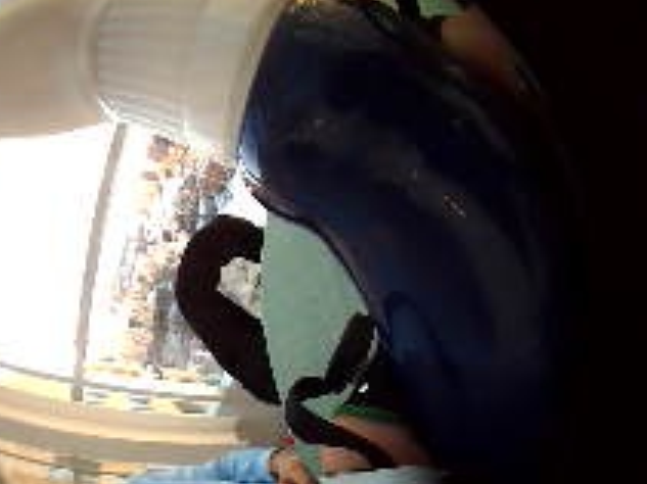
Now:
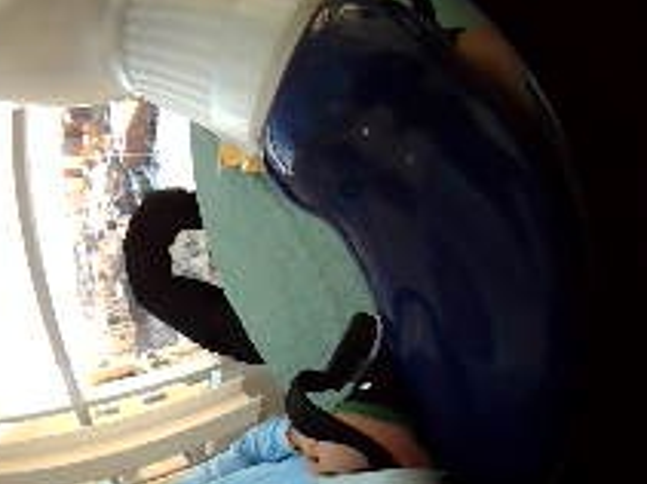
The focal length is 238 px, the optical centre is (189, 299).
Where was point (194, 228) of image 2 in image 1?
[250, 259]
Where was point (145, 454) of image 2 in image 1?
[116, 448]
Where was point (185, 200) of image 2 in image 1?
[249, 232]
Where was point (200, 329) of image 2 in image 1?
[224, 349]
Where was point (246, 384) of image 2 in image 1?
[242, 424]
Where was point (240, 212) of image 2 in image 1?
[294, 252]
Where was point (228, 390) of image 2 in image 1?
[218, 424]
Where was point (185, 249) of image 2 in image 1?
[235, 274]
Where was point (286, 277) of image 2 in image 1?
[316, 312]
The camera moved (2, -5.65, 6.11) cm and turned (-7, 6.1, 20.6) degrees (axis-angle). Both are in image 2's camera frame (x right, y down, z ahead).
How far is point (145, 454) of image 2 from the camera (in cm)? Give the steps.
In image 1: (116, 448)
Lens distortion: too large to triangulate
Estimated depth ≈ 126.8 cm
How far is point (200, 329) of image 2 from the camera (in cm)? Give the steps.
In image 1: (224, 349)
Lens distortion: small
Without the rotation = (224, 349) rotated by (7, -6.1, -20.6) degrees = (208, 309)
Disparity in y = 309 - 329 = -20 px
Pixels from centre = 309 - 299 = 10 px
Depth = (focal length · move down - pixels from centre · move ahead) / disparity = (238 · (-5.65) - 10 · 6.11) / (-20) = (-1344.7 - 61.1) / (-20) = -1405.8 / (-20) = 70.3 cm
